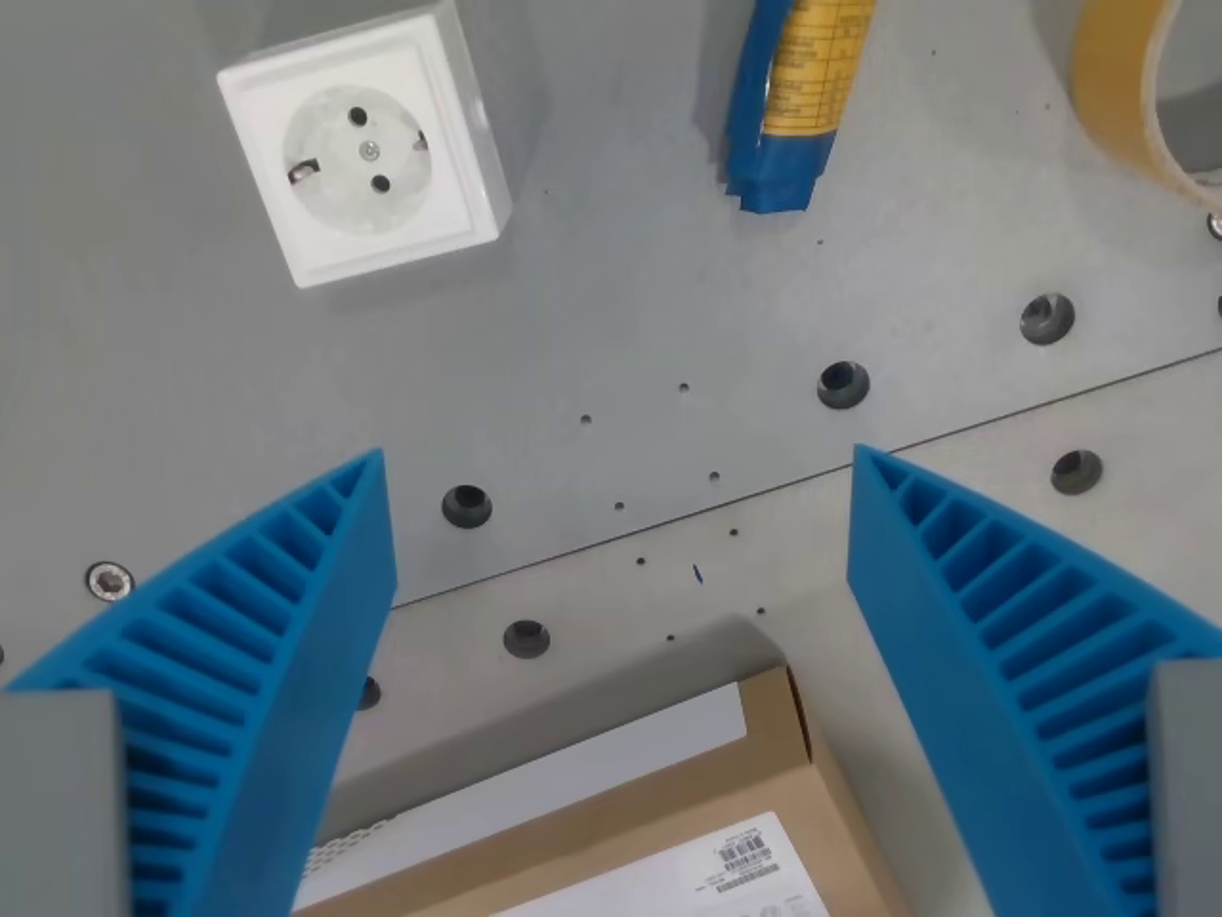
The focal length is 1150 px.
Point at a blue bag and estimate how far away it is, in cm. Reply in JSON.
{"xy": [795, 96], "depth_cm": 32.7}
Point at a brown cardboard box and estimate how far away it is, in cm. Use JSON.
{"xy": [631, 833], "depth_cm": 40.7}
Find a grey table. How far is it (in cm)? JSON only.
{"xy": [631, 344], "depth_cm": 39.5}
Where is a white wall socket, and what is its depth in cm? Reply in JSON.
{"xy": [369, 146], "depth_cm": 33.2}
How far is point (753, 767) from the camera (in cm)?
40.5
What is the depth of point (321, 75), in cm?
31.1
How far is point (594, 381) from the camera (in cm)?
40.0
